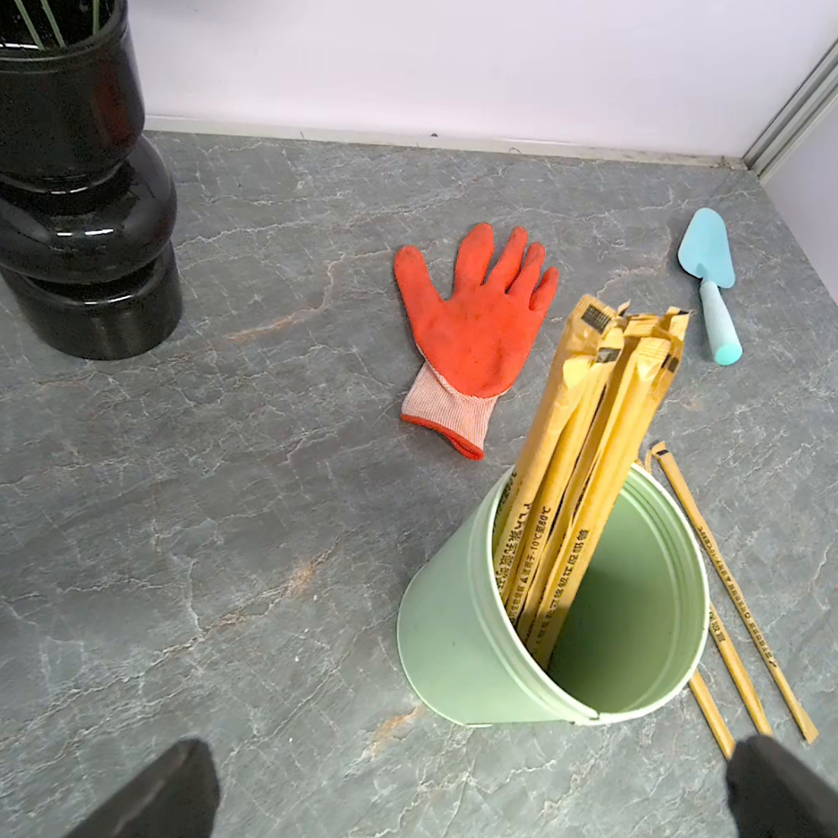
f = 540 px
Using the wrist camera's axes, express the position of the mint-green cup at 638,620 relative to the vase at 55,190 as left/right, up/down and forward/back distances. [mm] A rough figure will do. Use signs: + is right and down and forward.
=> +269, +185, -10
Someone wants to drag the vase to the orange glove. Do they drag it right or left in the picture?
=> right
In the image, does the mint-green cup appear up or down from the orange glove?
=> down
From where the camera sits, is the vase farther or closer than the orange glove?
=> closer
